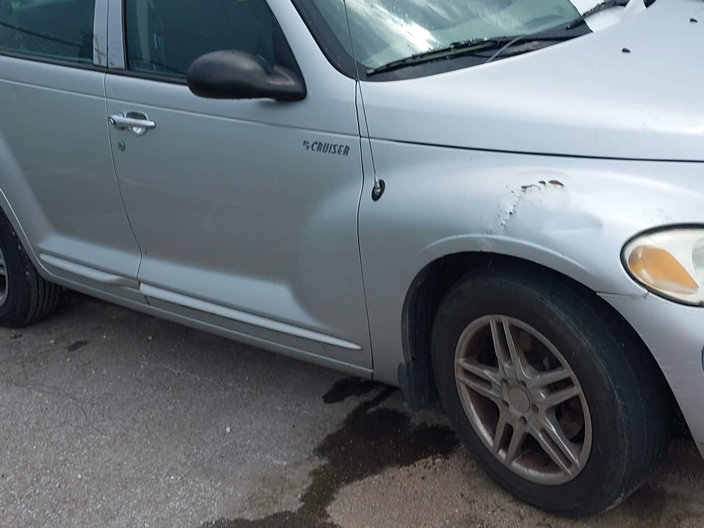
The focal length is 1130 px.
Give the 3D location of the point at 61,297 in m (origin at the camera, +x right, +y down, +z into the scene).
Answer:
(-1.40, 0.16, 5.56)

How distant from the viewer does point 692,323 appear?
2.82 meters

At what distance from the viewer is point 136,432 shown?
4351 mm

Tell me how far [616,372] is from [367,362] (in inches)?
38.8

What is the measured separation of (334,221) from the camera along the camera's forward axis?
3584 mm

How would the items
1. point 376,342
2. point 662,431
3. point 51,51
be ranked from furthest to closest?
1. point 51,51
2. point 376,342
3. point 662,431

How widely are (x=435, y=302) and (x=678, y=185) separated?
89 centimetres

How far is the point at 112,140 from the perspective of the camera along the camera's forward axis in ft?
14.0

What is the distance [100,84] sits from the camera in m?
4.27

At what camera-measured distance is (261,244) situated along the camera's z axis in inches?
153

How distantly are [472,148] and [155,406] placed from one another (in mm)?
1914

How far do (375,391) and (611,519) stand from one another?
3.98 ft

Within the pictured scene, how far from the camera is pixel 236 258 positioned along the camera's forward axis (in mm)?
4013

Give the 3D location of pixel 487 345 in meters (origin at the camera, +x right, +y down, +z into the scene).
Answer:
(0.40, 0.24, 3.35)

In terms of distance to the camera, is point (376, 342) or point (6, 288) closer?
point (376, 342)

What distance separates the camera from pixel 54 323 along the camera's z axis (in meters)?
5.49

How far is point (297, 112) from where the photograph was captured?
3.62 meters

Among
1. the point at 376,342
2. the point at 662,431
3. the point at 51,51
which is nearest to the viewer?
the point at 662,431

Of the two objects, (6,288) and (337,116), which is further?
(6,288)

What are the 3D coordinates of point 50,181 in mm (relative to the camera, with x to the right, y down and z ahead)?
(-1224, -338, 4658)

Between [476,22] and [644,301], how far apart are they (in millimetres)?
1318

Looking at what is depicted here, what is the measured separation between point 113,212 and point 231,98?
1021 mm

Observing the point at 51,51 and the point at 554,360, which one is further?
the point at 51,51
